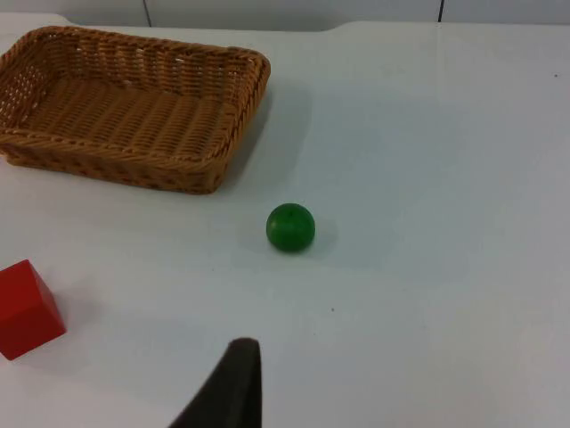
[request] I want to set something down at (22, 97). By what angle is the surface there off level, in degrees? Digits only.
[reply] 69
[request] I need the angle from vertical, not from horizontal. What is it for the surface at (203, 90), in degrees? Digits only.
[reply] 22
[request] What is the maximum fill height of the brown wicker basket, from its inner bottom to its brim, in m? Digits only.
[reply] 0.049
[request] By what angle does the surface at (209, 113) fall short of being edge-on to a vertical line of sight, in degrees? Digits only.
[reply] 89
